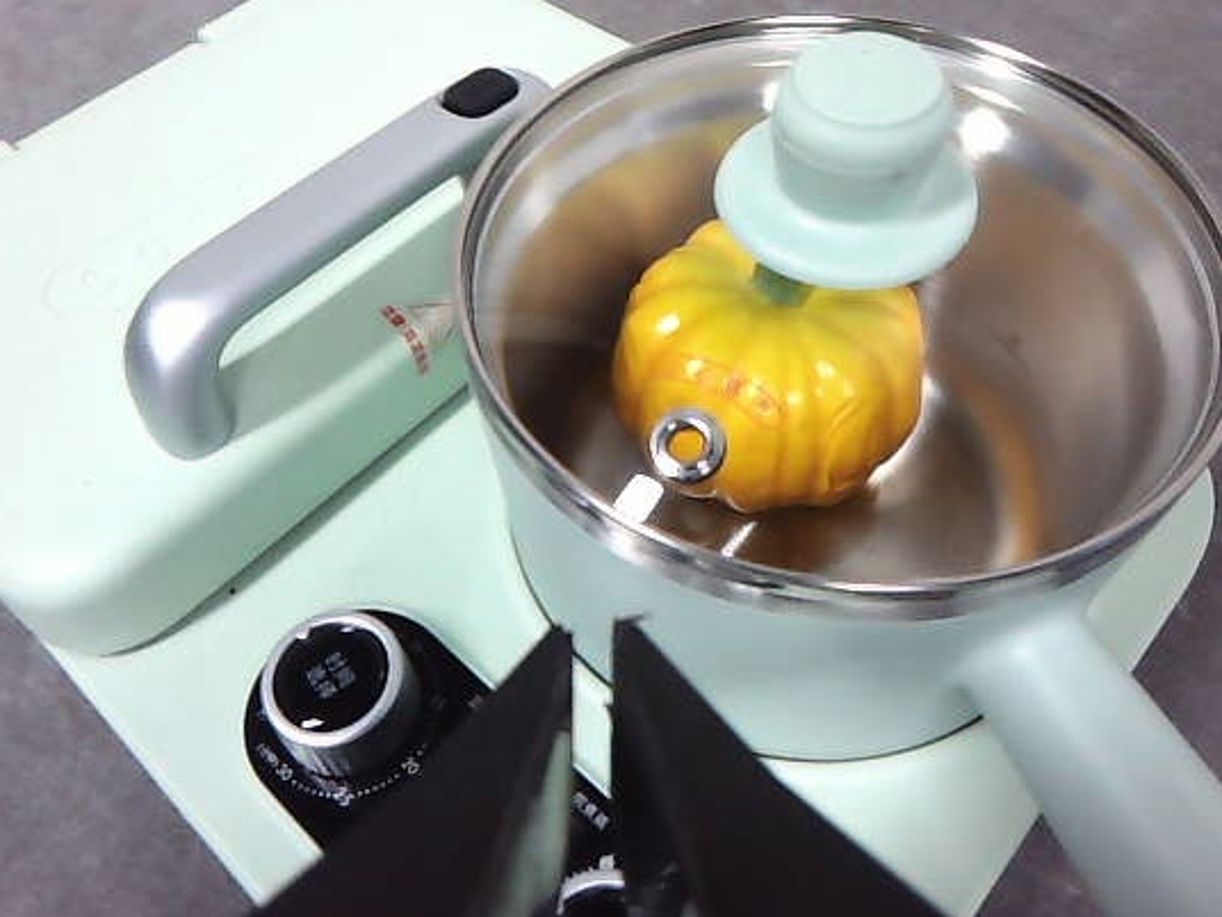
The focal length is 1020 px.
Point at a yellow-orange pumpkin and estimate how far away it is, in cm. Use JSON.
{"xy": [774, 400], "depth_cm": 24.5}
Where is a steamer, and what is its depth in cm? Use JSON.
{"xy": [821, 667], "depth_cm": 19.2}
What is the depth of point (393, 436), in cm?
29.2
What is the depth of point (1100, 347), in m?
0.232
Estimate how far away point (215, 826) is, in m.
0.238
